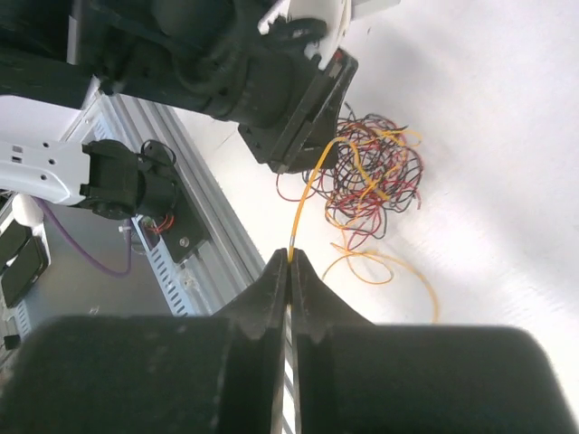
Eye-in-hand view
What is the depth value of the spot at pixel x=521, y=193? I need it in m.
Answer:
~0.313 m
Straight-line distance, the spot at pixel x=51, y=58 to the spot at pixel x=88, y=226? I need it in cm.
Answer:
~54.2 cm
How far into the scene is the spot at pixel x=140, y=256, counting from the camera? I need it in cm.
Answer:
~54.6 cm
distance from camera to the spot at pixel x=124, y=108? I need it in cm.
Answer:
~61.7 cm
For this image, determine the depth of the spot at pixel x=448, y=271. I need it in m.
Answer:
~0.335 m
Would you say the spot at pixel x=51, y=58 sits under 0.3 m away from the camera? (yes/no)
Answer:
yes
